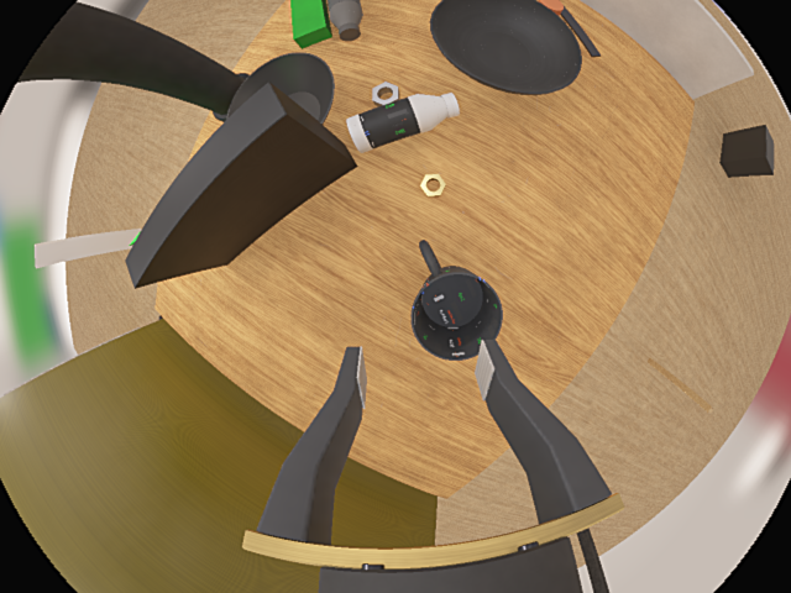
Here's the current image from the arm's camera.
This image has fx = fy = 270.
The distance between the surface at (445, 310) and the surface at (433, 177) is 16.4 cm.
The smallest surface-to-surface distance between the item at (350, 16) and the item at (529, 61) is 9.9 cm.
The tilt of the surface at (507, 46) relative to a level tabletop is 0°.
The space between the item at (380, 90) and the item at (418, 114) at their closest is 0.7 cm.
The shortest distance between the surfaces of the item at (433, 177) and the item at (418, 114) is 5.1 cm.
